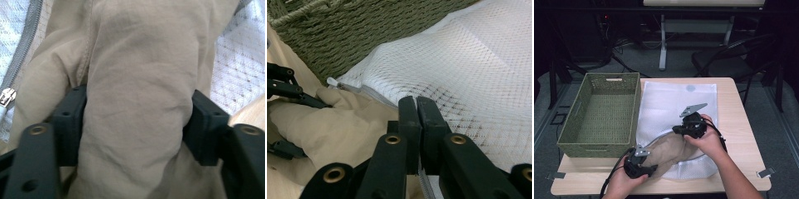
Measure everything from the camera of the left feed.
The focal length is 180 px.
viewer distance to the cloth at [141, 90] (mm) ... 76
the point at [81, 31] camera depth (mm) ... 96
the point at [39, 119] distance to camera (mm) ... 83
